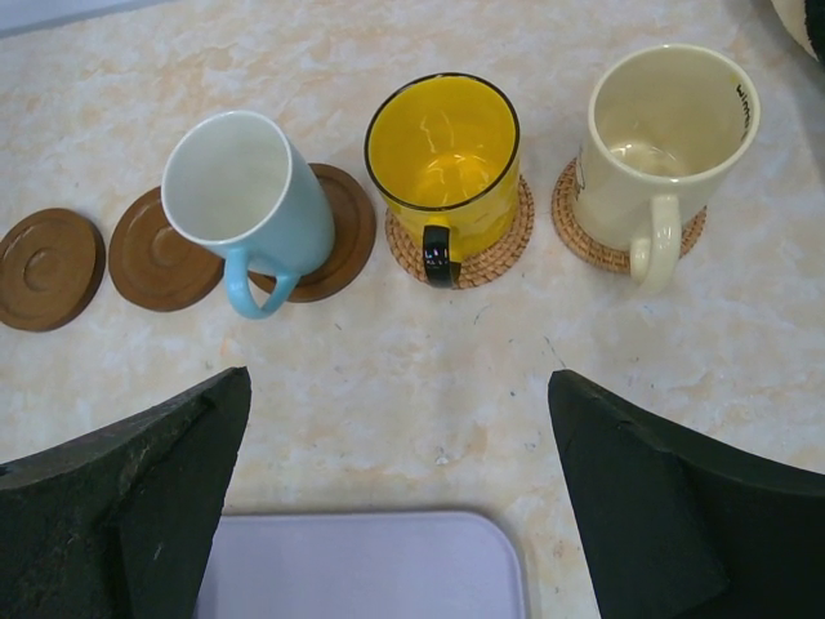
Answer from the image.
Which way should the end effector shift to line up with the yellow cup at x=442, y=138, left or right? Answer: Right
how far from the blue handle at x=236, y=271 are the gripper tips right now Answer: 162 millimeters
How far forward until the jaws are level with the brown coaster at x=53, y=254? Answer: 236 millimeters
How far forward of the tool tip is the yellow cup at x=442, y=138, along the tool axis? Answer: 227 millimeters
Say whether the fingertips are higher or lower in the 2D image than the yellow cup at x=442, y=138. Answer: Lower
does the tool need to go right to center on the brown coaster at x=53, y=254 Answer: No
